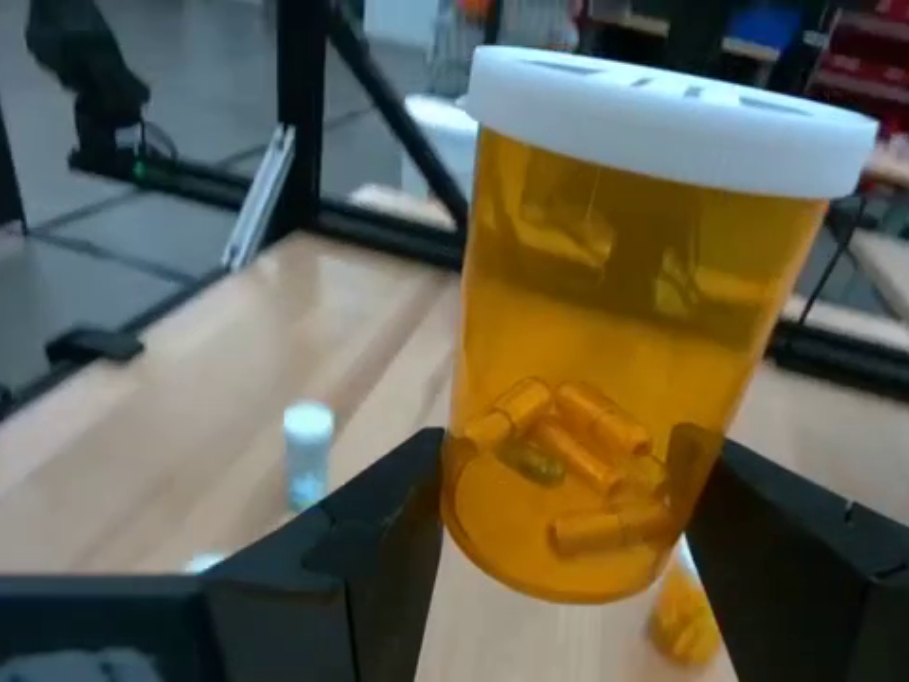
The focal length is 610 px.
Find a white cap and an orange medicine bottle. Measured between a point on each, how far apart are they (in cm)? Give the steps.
White cap: pixel (650, 122), depth ≈ 5.8 cm
Orange medicine bottle: pixel (661, 177), depth ≈ 5.9 cm
Offset across the image ≈ 0.5 cm
Depth offset = 5.9 − 5.8 = 0.1 cm
Straight-line distance = √(offset across the image² + depth offset²) = √(0.5² + 0.1²) = 0.5 cm
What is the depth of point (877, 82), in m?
3.520
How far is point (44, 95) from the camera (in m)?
3.227
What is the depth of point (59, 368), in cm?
41.6
